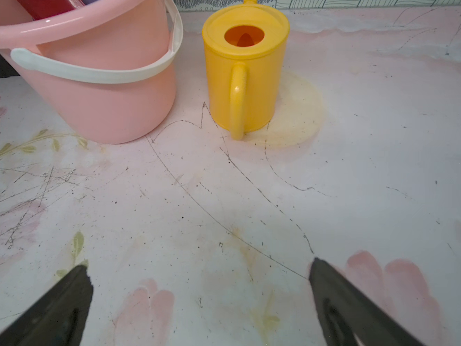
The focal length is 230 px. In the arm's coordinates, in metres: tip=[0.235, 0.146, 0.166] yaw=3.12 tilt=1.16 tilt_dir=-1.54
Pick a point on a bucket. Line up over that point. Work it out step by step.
Bucket: at (99, 102)
Spot straight below the gripper: (218, 317)
Gap right in the image ≈ -0.117 m
Gap up in the image ≈ 0.173 m
Image right, in the arm's axes = (cos(yaw), sin(yaw)) = (cos(3.12), sin(3.12)) = (-1.000, 0.022)
Image up, in the arm's axes = (-sin(yaw), cos(yaw)) = (-0.022, -1.000)
Move = gap right * image right + gap up * image up = -0.117 * (-1.000, 0.022) + 0.173 * (-0.022, -1.000) = (0.113, -0.176) m
Target = tip + move = (0.235, 0.146) + (0.113, -0.176) = (0.348, -0.030) m
Distance to move = sqrt(0.113^2 + (-0.176)^2) = 0.209 m
Lined up already (within 0.02 m)? 0.209 >= 0.02, so no
